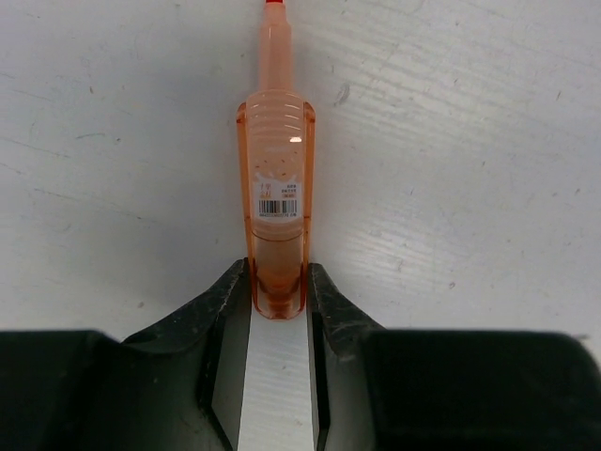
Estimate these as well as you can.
Q: How far off is the spot at pixel (411, 270) from whoever took this picture?
A. 15.1 cm
B. 53.6 cm
C. 35.1 cm
D. 23.0 cm
A: A.
Q: How far off is the spot at pixel (582, 328) from whoever took this picture?
A. 16.0 cm
B. 3.9 cm
C. 7.9 cm
A: A.
Q: How far off is the spot at pixel (533, 299) from whoever took this picture?
A. 23.5 cm
B. 10.2 cm
C. 35.7 cm
D. 15.5 cm
A: D.
Q: How far off is the spot at pixel (214, 324) from whoever took this picture?
A. 4.6 cm
B. 15.3 cm
C. 28.1 cm
D. 8.4 cm
A: D.
Q: How far off is the spot at pixel (108, 143) from whoever took this picture?
A. 13.5 cm
B. 4.5 cm
C. 7.8 cm
A: A.
Q: How far off is the spot at pixel (371, 143) from whoever took this picture?
A. 23.2 cm
B. 40.2 cm
C. 13.4 cm
A: C.
Q: Can you tell how far the spot at pixel (88, 89) is from the camera?
A. 19.1 cm
B. 12.9 cm
C. 8.7 cm
A: B.
